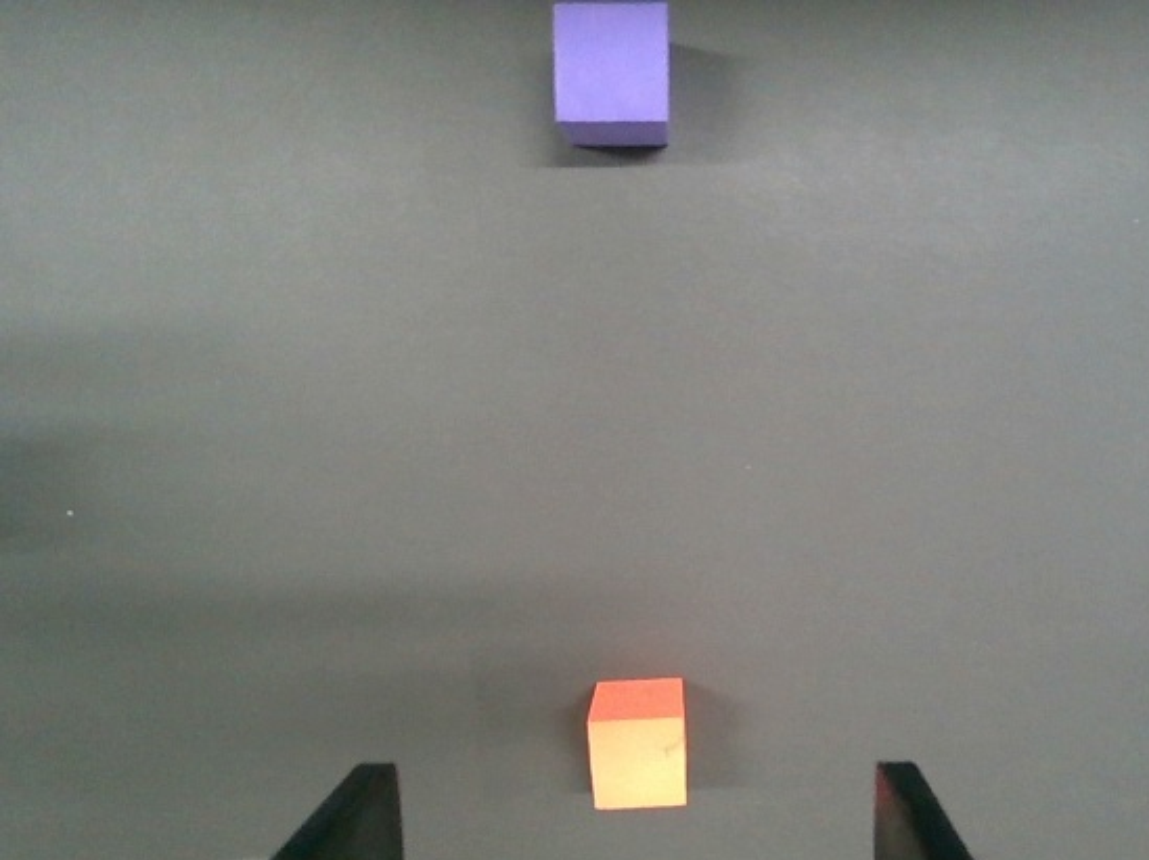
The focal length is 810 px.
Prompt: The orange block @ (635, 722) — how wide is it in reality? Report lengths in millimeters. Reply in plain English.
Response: The orange block @ (635, 722) is approximately 61 mm in width.

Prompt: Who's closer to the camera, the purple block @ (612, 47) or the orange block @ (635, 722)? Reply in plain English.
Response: Measured from the camera, the closer of the purple block @ (612, 47) and the orange block @ (635, 722) is the purple block.

